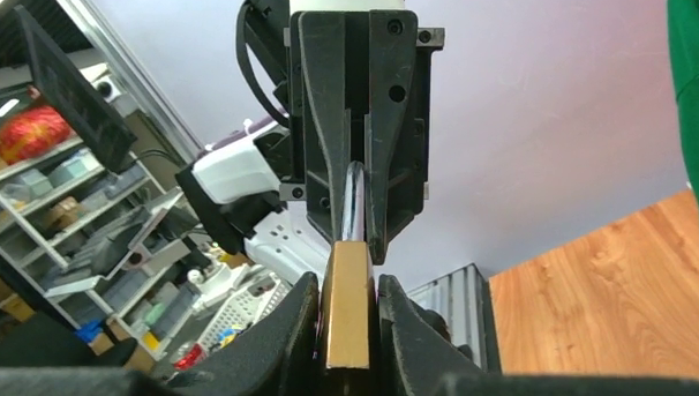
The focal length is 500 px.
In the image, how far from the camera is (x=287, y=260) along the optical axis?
1.861 feet

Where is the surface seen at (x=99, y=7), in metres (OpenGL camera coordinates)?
(-0.383, 0.292, -0.790)

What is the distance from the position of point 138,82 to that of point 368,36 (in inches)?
26.69

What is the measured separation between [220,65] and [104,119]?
0.188 metres

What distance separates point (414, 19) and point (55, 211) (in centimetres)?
469.0

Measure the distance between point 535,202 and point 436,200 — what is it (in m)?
0.158

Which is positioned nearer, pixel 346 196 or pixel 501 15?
pixel 346 196

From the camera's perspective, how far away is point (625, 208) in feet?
2.471

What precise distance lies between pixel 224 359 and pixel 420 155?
0.183 meters

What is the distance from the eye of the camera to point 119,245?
0.714 metres

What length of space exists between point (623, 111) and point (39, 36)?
2.660 ft

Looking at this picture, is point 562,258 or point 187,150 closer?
point 562,258

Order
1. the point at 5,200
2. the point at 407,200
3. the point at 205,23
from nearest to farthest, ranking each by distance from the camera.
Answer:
the point at 407,200 → the point at 205,23 → the point at 5,200

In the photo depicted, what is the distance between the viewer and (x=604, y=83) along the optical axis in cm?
69.2

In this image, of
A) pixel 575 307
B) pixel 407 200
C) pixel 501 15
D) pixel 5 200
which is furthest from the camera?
pixel 5 200

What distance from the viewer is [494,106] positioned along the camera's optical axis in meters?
0.735

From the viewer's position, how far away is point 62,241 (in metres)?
4.096

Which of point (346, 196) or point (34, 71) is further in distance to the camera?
point (34, 71)

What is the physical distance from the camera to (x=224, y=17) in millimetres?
759

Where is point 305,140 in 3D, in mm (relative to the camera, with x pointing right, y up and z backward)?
(-22, 28, -248)

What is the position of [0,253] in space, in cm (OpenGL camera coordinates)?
(-268.8, -43.1, -391.1)

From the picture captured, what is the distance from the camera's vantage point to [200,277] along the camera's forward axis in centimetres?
145.7

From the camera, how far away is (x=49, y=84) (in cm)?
79.0
